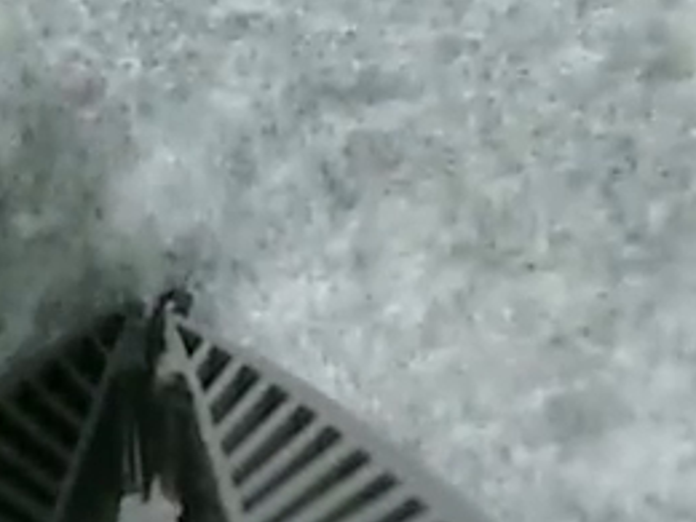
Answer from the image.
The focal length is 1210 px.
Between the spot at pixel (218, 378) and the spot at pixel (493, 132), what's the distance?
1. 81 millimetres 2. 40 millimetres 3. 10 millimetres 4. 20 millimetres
2
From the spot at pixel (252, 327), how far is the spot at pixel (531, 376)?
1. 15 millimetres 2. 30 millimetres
2
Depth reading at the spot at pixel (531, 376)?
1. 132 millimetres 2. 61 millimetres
1
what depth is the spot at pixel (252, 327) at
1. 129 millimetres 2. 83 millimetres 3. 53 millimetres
1
